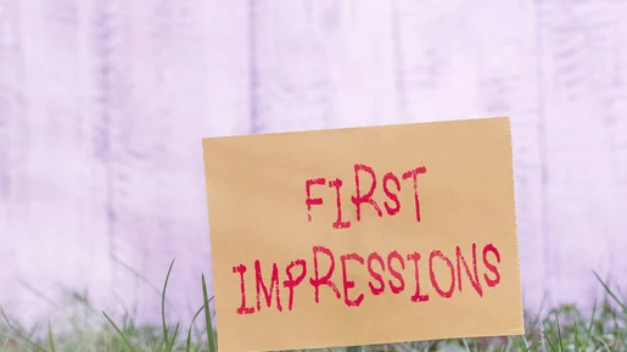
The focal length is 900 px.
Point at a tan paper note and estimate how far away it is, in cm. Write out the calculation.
Pixel: (364, 235)
Edges: (213, 245), (515, 225)
Size in pixels = √((515 − 213)² + (245 − 225)²) = 303 px
Actual size ≈ 14.7 cm
Distance = focal length × actual size ÷ size in pixels = 900 × 14.7 ÷ 303 = 43.7 cm
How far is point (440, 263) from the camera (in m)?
0.44
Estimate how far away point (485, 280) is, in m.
0.44
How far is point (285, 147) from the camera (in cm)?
43.7
